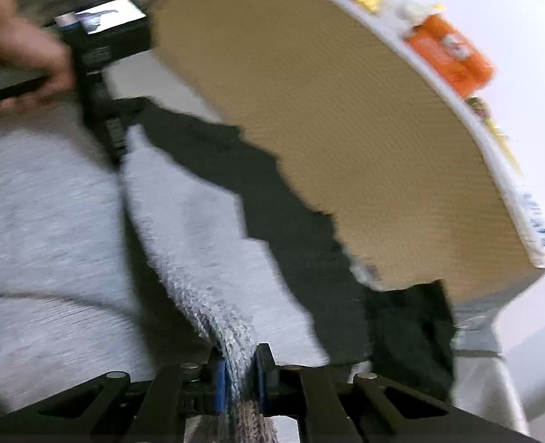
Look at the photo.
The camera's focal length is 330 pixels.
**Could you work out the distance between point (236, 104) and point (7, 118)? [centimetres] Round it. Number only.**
59

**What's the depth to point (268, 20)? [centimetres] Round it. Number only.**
78

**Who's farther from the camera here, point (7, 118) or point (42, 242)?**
point (7, 118)

